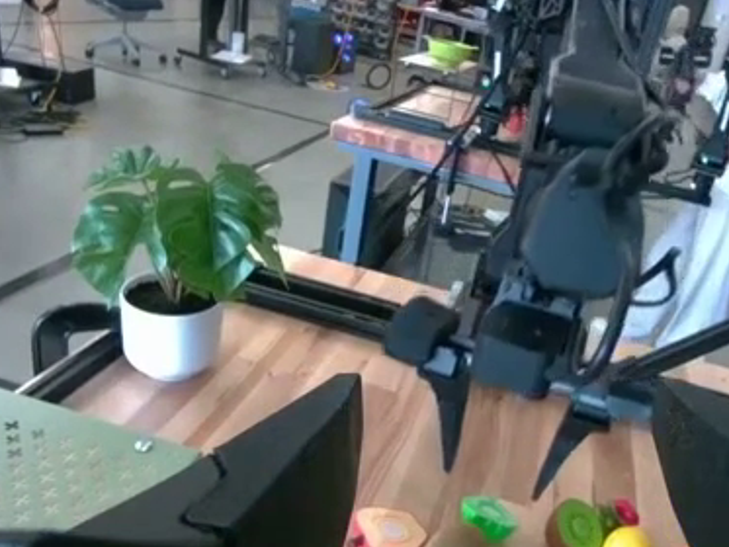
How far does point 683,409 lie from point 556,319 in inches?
11.56

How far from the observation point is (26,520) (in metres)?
0.307

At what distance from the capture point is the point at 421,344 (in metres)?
0.417

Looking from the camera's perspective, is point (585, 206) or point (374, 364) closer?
point (585, 206)

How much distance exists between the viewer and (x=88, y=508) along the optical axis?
0.316 m

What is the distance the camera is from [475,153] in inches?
67.56

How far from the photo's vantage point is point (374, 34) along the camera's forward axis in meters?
5.127

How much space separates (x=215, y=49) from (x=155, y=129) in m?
1.483

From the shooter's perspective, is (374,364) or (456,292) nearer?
(374,364)

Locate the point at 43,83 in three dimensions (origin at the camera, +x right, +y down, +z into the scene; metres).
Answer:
(-1.942, -1.163, 4.226)

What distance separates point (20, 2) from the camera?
4486 mm

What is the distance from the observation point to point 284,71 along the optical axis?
5.566 metres

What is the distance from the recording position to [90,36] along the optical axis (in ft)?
16.952

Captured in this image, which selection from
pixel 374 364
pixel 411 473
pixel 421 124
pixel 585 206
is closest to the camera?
pixel 585 206

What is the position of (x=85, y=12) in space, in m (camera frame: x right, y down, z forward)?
(-2.054, -1.940, 5.119)

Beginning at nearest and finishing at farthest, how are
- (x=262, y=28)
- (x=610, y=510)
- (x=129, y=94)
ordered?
(x=610, y=510)
(x=129, y=94)
(x=262, y=28)

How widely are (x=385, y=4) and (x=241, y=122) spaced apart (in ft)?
4.718

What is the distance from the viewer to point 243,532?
6.1cm

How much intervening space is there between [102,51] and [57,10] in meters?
0.577

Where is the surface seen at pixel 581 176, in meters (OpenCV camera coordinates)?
(0.112, -0.050, 0.318)

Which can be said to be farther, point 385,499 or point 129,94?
point 129,94

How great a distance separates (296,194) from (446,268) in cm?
141.5

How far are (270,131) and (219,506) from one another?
485.6cm
